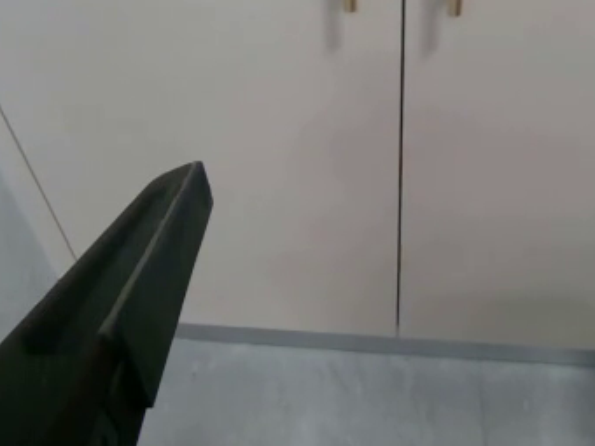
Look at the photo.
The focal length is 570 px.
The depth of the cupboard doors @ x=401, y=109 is 0.521 meters.
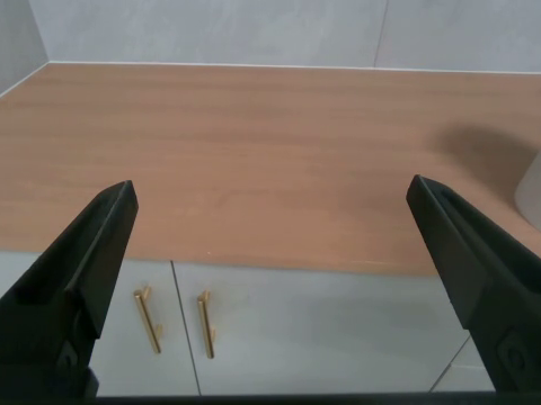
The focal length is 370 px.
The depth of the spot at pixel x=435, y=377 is 0.651 meters.
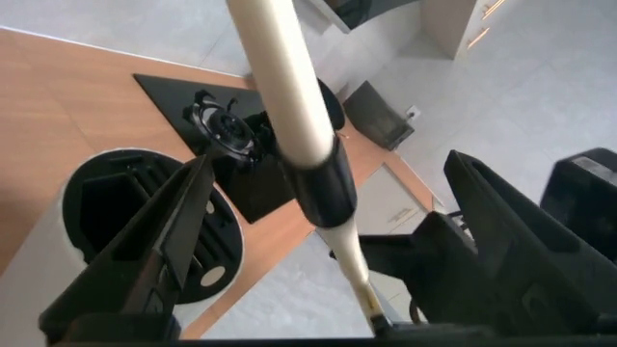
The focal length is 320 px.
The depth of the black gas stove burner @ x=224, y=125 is 0.688 meters.
